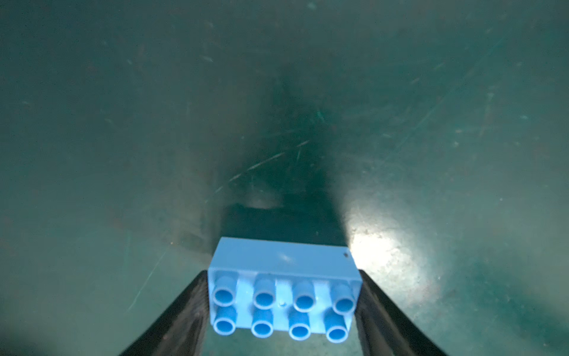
Measured at the fingertips, my distance to the light-blue eight-stud brick located at (283, 295) is 0.7 in.
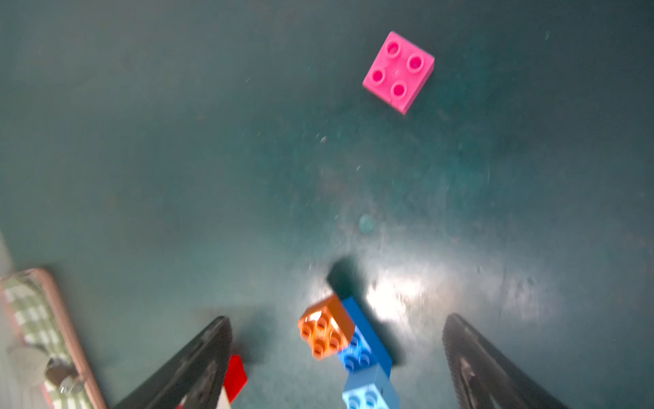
Measured at the fingertips, my distance to the pink brick is 5.7 in.
